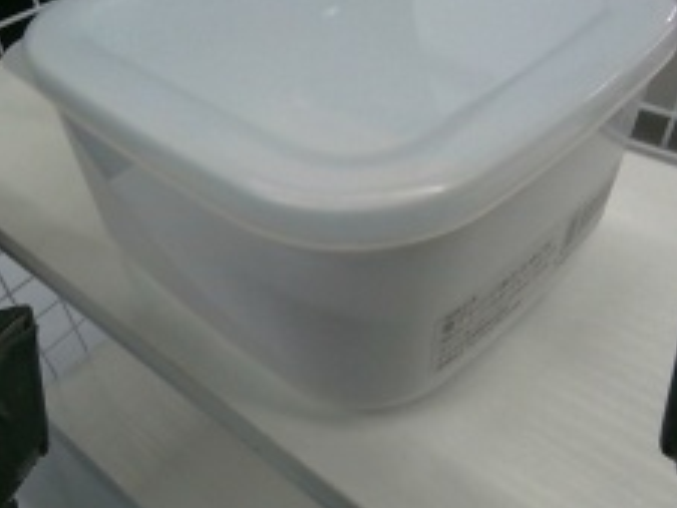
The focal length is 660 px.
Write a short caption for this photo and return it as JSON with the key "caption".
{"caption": "A lidded plastic container with a printed label sitting on a shelf"}
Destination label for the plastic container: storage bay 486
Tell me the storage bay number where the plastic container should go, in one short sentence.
The plastic container should go to storage bay 486.
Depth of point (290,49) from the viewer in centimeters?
14.2
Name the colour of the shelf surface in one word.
White
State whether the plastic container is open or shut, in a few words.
Shut, with its lid on
